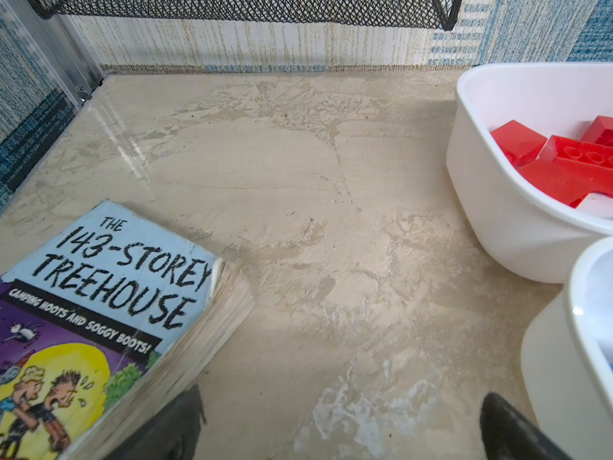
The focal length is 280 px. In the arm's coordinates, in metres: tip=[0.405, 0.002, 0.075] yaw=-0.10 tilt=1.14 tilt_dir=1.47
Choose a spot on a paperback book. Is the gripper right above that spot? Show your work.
Paperback book: pixel (82, 317)
Going straight down, the gripper lands at: (337, 437)
Error right in the image: about -0.128 m
Error up in the image: about 0.044 m
Image right, in the arm's axes = (cos(yaw), sin(yaw)) = (cos(-0.10), sin(-0.10)) = (0.995, -0.100)
Image up, in the arm's axes = (-sin(yaw), cos(yaw)) = (0.100, 0.995)
Move = error right * image right + error up * image up = -0.128 * (0.995, -0.100) + 0.044 * (0.100, 0.995) = (-0.123, 0.057) m
Target = tip + move = (0.405, 0.002) + (-0.123, 0.057) = (0.282, 0.059) m
Length of the move = sqrt((-0.123)^2 + 0.057^2) = 0.136 m
Lined up (within 0.02 m)? 0.136 >= 0.02, so no
